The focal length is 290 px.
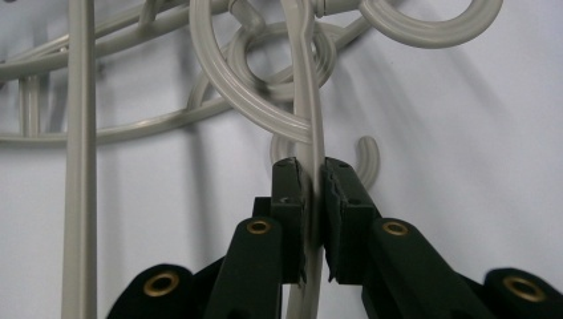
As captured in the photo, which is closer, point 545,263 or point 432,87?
point 545,263

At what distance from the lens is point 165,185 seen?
0.170 meters

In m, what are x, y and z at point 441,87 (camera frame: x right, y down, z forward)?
(0.106, -0.048, 0.189)

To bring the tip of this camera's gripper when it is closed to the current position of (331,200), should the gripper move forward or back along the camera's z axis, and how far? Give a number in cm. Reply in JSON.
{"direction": "back", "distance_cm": 3.1}

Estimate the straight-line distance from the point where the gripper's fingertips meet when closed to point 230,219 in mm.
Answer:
67

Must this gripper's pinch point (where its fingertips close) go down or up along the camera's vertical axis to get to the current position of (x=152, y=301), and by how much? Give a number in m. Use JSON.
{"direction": "down", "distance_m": 0.017}

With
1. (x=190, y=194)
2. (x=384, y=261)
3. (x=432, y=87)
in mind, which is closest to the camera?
(x=384, y=261)

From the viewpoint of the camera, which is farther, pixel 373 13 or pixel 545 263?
pixel 545 263

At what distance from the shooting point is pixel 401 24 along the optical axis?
99mm

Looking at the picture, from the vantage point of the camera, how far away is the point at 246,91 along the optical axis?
93 millimetres

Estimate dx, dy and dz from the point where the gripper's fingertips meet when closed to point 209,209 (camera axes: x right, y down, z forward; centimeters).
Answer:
(-5.0, 2.0, 5.2)

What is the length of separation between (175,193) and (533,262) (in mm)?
196

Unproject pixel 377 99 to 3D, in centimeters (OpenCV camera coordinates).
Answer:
(6.3, -4.0, 18.7)

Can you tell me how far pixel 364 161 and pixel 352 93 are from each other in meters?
0.049

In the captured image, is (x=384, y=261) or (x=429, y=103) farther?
(x=429, y=103)

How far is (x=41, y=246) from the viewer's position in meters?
0.160

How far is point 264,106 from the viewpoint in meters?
0.094

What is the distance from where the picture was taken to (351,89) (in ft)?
0.623

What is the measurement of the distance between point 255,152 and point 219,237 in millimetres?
54

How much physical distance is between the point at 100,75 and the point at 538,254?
0.947 feet

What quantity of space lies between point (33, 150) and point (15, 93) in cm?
4.8

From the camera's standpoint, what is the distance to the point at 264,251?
0.197ft

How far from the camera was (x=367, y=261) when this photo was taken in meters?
0.072

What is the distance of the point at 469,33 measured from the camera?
0.101 meters

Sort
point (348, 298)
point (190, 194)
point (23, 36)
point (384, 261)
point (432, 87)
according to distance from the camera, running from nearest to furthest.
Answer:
point (384, 261), point (348, 298), point (190, 194), point (432, 87), point (23, 36)

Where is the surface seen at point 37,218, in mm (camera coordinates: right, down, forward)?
(-141, 34, 166)

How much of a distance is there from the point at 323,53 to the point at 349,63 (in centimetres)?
3.7
